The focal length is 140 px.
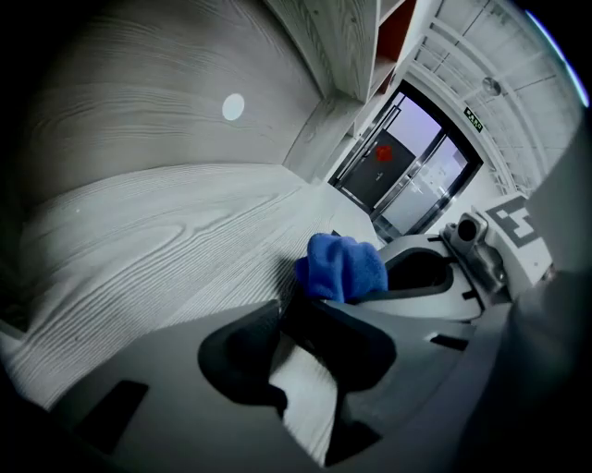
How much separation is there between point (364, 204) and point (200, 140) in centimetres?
334.9

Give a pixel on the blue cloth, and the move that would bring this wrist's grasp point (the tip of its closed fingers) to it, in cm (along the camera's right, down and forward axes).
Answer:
(341, 267), offset (2.6, -3.1, -1.3)

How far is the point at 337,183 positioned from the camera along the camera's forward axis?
2673 mm

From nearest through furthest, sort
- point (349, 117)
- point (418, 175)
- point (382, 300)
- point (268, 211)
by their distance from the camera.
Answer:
point (382, 300), point (268, 211), point (349, 117), point (418, 175)

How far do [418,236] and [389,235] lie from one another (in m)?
3.362

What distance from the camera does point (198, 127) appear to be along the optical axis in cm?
15.5

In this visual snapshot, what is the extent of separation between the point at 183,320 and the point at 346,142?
0.786m

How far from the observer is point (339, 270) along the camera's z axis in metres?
0.095

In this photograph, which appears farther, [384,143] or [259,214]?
[384,143]

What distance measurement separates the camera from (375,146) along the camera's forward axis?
2.342 metres

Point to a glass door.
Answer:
(407,180)

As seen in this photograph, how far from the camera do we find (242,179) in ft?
0.791

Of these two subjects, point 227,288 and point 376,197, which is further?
point 376,197

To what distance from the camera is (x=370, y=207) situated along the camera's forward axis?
2.938 metres

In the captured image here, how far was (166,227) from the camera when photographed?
0.100 metres

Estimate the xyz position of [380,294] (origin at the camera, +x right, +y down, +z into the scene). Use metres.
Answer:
(0.060, 0.040, 0.084)

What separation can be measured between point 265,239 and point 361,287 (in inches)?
4.41

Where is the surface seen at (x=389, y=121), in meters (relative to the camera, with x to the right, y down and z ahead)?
(1.784, -2.165, 1.860)

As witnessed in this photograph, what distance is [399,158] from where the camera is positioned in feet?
7.399
